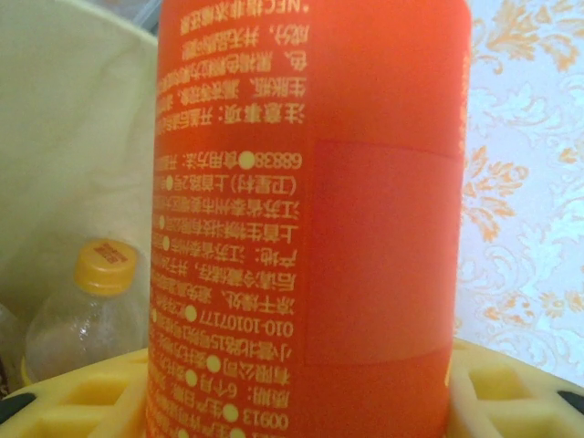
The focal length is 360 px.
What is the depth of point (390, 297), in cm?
4.8
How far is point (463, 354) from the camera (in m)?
0.07
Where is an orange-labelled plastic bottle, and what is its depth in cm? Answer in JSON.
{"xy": [310, 210], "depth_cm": 4.5}
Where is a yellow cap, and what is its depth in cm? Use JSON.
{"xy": [105, 268], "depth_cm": 18.6}
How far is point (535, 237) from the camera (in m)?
0.19
